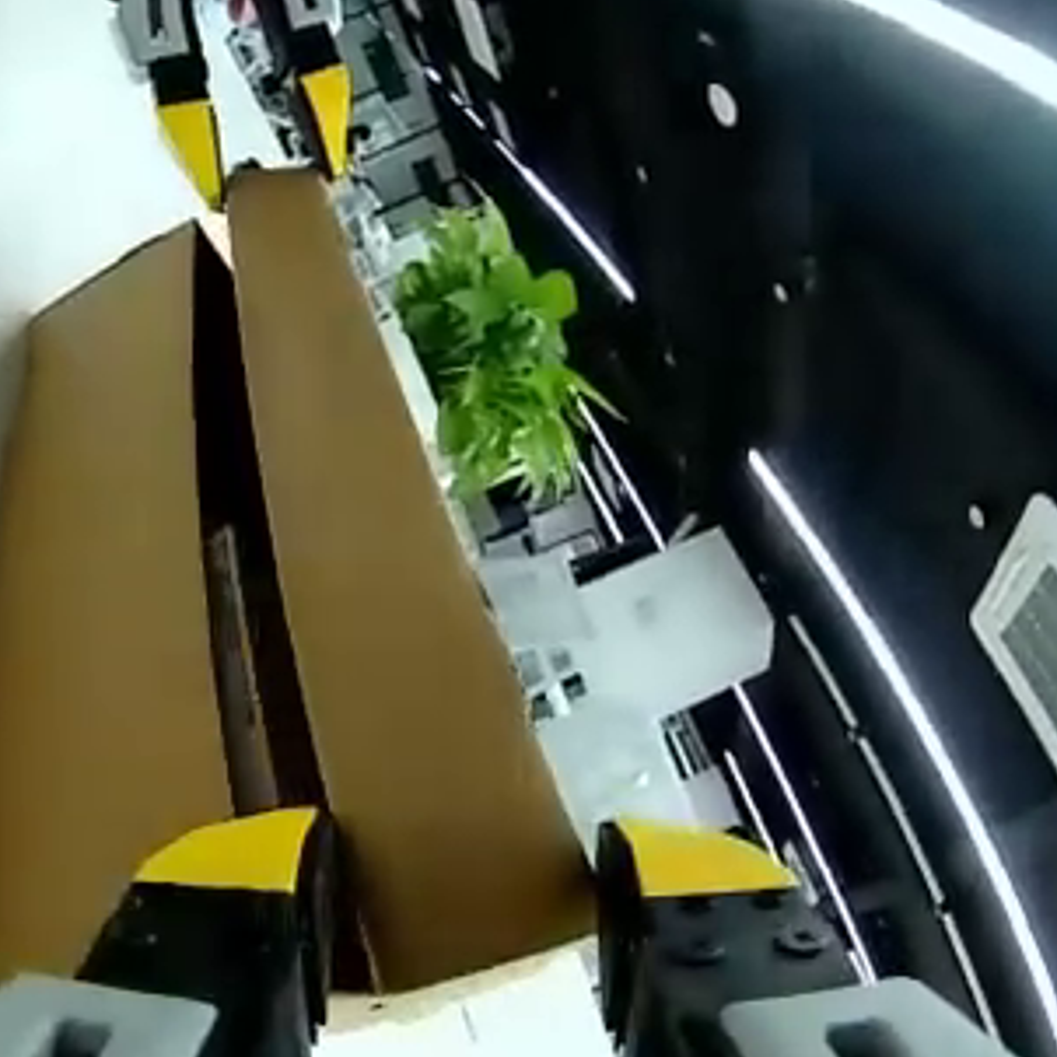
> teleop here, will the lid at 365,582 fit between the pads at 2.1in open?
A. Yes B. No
A
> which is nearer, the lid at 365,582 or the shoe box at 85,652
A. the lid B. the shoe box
A
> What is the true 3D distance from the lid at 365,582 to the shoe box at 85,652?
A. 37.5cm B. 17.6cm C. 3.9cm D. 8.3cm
D
